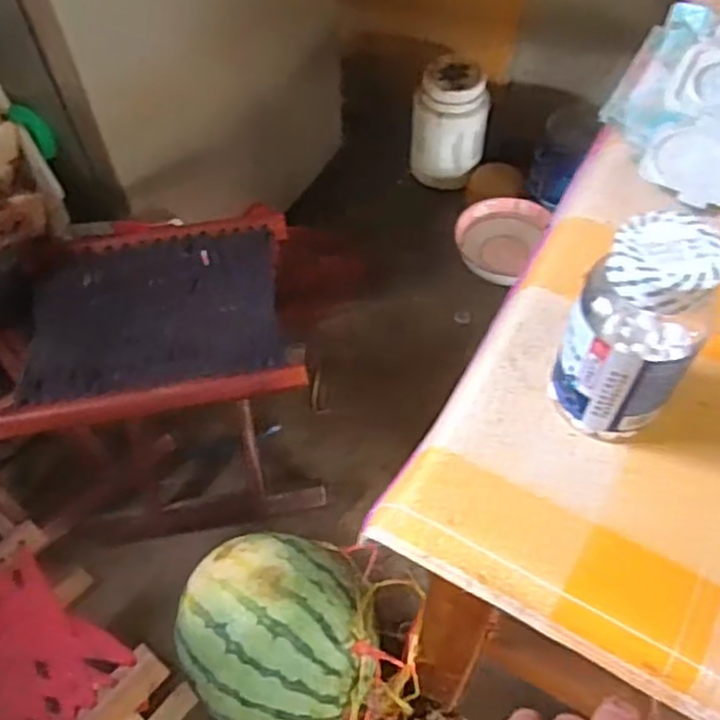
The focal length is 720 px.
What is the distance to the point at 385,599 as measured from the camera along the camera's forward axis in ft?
2.831

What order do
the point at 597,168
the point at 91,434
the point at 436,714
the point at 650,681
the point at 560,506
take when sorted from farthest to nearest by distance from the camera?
the point at 91,434, the point at 436,714, the point at 597,168, the point at 560,506, the point at 650,681

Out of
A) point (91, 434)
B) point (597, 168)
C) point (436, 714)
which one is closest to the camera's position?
point (597, 168)

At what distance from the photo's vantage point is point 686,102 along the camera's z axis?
0.524 m

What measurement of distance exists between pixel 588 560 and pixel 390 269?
0.877 metres

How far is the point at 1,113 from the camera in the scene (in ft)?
3.032

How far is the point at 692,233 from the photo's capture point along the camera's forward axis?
32.9 centimetres

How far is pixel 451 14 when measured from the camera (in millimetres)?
1191

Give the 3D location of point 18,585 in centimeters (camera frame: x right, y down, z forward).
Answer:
(-35.9, 23.7, 75.5)

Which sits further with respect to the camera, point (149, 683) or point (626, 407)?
point (149, 683)

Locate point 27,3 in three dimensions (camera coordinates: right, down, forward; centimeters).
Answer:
(-34.8, -37.3, 74.9)

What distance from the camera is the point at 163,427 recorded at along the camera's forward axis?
39.04 inches

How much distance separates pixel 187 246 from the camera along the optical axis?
85.2 centimetres

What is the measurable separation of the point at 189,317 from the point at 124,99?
1.292 feet

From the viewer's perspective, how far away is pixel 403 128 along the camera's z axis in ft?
4.220

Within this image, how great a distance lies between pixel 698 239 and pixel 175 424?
31.43 inches

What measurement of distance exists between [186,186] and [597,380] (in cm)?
80.5

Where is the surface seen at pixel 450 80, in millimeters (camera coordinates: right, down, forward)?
(147, -457, 1175)

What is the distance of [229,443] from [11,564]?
1.073ft

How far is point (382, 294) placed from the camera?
118.4cm

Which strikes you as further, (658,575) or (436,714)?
(436,714)

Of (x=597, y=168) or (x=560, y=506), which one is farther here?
(x=597, y=168)

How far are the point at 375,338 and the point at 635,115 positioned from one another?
64.8 centimetres
